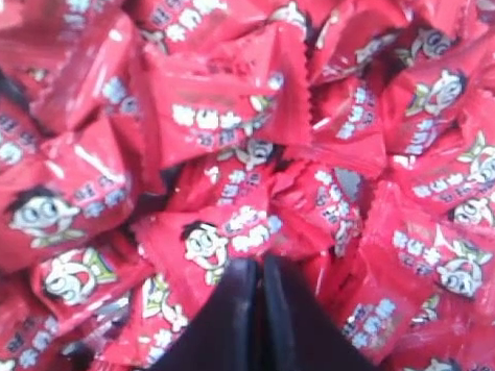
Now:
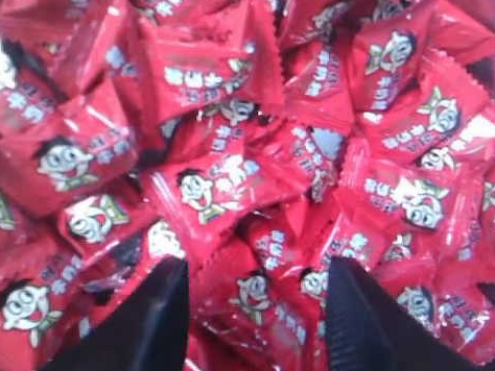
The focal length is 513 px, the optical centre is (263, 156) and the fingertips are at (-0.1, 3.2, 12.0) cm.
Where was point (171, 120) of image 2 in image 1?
[177, 164]
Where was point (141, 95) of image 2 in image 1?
[143, 136]
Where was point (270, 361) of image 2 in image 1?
out of view
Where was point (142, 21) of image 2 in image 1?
[149, 49]
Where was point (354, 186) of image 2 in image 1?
[382, 239]
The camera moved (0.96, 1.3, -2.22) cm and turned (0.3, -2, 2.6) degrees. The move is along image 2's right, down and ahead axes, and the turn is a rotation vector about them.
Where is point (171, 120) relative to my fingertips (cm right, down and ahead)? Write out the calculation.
In image 1: (177, 164)
Lens distortion: small
With the camera's turn undone = (177, 164) rotated by (-0.3, 2, -2.6) degrees = (196, 170)
Disparity in y = 170 - 120 = 50 px
Pixels from centre = 170 - 156 = 14 px
Depth = (focal length * move down - pixels from centre * move ahead) / disparity = (513 * 1.3 - 14 * (-2.22)) / 50 = (666.9 - (-31.08)) / 50 = 697.98 / 50 = 14.0 cm
Right of the camera = (x - centre x) * depth / focal length = (171 - 263) * 14.0 / 513 = -2.5 cm
Down from the camera = (y - centre y) * depth / focal length = (120 - 156) * 14.0 / 513 = -1.0 cm
From the fingertips = (right, down, depth) - fingertips = (-2.5, -1.0, 14.0) - (-0.1, 3.2, 12.0) = (-2.4, -4.2, 2.0) cm
Would closing now pinch that exact spot? no
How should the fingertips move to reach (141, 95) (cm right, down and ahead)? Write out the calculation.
In image 1: (143, 136)
Lens distortion: small
With the camera's turn undone = (143, 136) rotated by (-0.3, 2, -2.6) degrees = (161, 144)
Disparity in y = 144 - 95 = 49 px
Pixels from centre = 144 - 156 = -12 px
Depth = (focal length * move down - pixels from centre * move ahead) / disparity = (513 * 1.3 - (-12) * (-2.22)) / 49 = (666.9 - 26.64) / 49 = 640.26 / 49 = 13.1 cm
Right of the camera = (x - centre x) * depth / focal length = (141 - 263) * 13.1 / 513 = -3.1 cm
Down from the camera = (y - centre y) * depth / focal length = (95 - 156) * 13.1 / 513 = -1.6 cm
From the fingertips = (right, down, depth) - fingertips = (-3.1, -1.6, 13.1) - (-0.1, 3.2, 12.0) = (-3.0, -4.8, 1.1) cm
Would closing now pinch that exact spot? no
